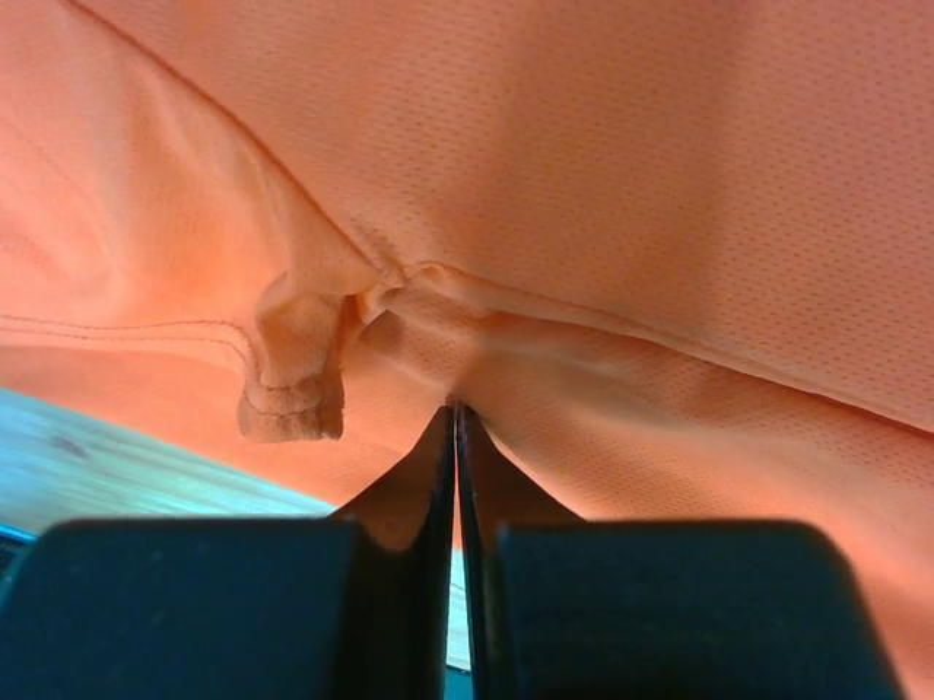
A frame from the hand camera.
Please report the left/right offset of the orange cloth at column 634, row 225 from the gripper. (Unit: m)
right by 0.028

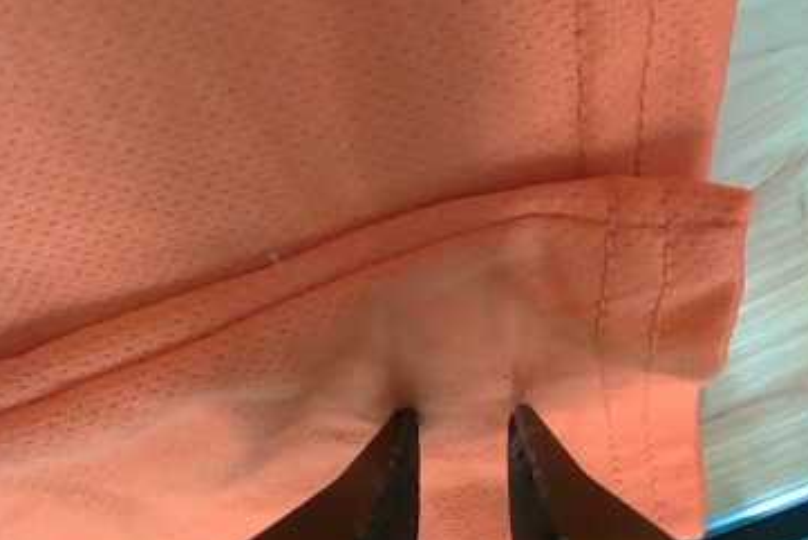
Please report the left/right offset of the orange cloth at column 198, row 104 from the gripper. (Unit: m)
left by 0.028

